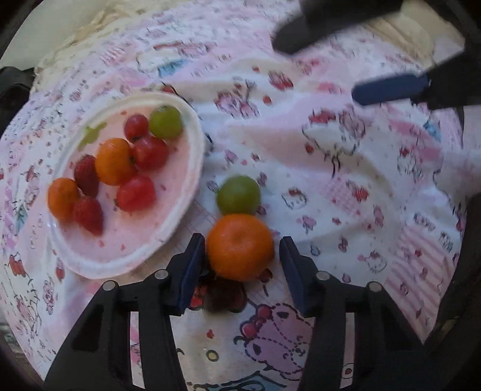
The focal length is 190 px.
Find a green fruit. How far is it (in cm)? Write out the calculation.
Location: (238, 195)
Edge pixels: (216, 195), (261, 195)
Span in pixels = 261 - 216 = 45 px
Real span ~ 3.1 cm
Distance = focal length * real span / span in pixels = 190 * 3.1 / 45 = 13.1 cm
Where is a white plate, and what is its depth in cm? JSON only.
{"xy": [197, 144], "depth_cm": 14.3}
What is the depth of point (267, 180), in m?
0.147
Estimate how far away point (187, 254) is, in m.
0.094
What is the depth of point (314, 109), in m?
0.151
